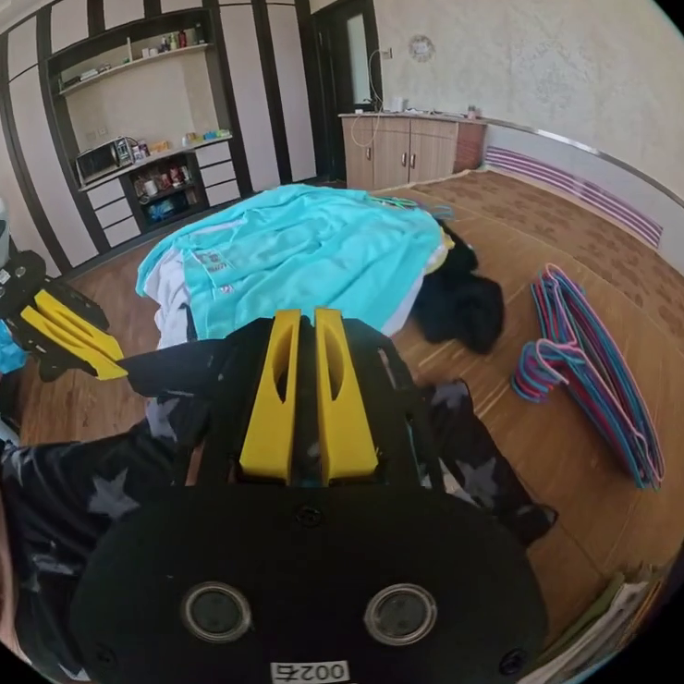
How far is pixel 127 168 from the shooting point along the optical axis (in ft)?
5.198

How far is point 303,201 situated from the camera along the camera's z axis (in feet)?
2.198

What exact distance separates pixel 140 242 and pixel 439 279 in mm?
3096

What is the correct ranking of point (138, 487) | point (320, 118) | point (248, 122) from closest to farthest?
point (138, 487) → point (248, 122) → point (320, 118)

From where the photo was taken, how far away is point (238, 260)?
0.495 metres

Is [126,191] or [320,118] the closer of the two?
[126,191]

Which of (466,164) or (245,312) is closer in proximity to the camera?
(245,312)

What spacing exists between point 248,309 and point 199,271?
0.542ft

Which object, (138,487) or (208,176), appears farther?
(208,176)

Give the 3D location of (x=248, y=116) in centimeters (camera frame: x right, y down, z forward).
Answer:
(-95.0, -242.0, 196.6)

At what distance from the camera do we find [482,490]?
0.907ft

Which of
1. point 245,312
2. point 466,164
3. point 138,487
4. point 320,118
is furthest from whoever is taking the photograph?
point 320,118

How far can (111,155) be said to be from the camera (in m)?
1.428

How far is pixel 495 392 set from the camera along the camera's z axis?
0.380 metres

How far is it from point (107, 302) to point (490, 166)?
3182mm

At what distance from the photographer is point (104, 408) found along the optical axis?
0.927m

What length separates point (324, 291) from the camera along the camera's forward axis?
1.390 feet

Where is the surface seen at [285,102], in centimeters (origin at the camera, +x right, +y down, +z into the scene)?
(-56.0, -267.9, 205.0)

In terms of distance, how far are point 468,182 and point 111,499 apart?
181.1cm

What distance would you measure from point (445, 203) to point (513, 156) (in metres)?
1.074

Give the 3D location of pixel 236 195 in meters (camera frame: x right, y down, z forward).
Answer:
(-1.201, -1.684, 2.496)

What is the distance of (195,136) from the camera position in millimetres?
2048

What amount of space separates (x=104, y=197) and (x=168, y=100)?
1351 millimetres
